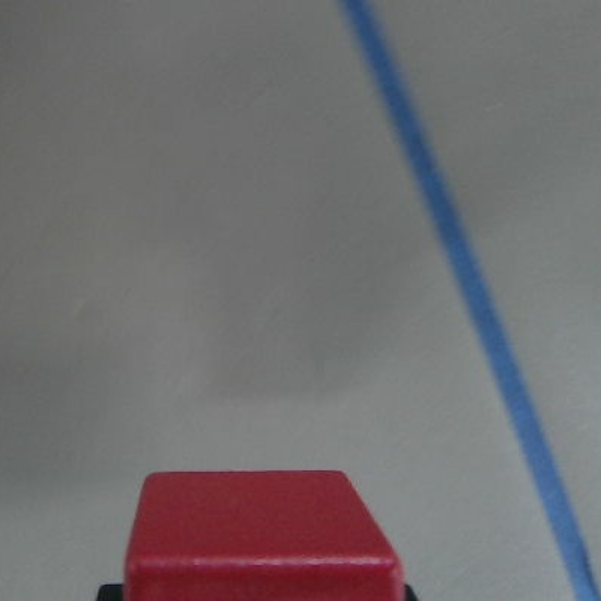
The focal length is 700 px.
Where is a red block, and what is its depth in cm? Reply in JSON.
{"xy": [227, 534], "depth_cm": 14.2}
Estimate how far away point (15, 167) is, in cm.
24.6
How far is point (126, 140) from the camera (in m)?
0.248
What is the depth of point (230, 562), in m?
0.132
